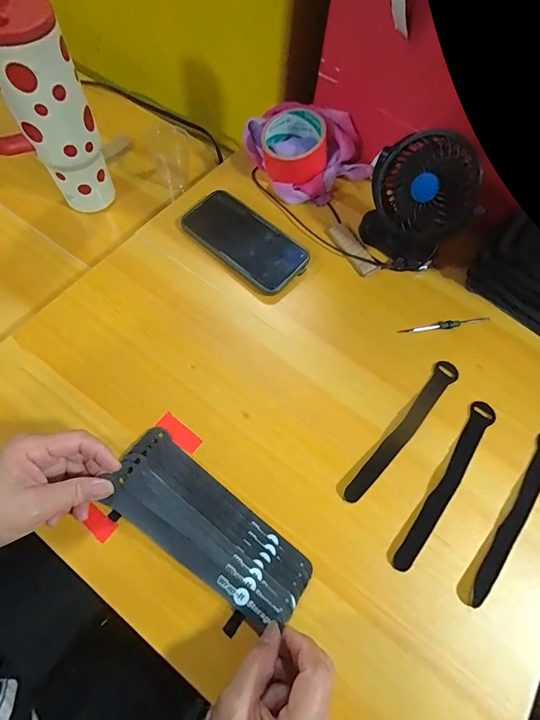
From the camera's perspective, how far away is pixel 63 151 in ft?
1.383

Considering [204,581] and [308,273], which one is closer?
[204,581]

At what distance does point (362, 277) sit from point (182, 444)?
0.975 ft

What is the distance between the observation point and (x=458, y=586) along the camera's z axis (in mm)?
313

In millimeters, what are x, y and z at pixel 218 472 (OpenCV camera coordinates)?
(-50, 110, 339)

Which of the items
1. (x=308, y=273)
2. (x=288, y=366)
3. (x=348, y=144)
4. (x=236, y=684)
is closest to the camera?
(x=236, y=684)

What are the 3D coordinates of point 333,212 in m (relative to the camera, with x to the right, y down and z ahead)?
(0.090, -0.208, 0.489)

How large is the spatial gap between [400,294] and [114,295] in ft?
1.140

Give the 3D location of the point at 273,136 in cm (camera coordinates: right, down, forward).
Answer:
(0.6, -31.9, 49.7)

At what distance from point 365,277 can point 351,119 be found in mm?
249

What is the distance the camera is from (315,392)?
1.250 feet

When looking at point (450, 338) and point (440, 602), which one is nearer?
point (440, 602)

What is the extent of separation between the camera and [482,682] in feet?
0.943

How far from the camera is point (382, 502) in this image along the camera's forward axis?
33.6 cm

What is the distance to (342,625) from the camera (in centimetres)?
29.3

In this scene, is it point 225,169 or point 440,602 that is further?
point 225,169

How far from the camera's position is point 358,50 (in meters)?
0.439

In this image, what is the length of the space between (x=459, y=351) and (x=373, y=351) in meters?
0.103

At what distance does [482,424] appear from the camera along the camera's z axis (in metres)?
0.377

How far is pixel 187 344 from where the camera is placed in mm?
397

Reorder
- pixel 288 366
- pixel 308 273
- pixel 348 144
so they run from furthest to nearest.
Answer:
pixel 348 144 > pixel 308 273 > pixel 288 366

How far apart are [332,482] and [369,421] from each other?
3.01 inches

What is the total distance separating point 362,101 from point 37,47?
38.2 centimetres
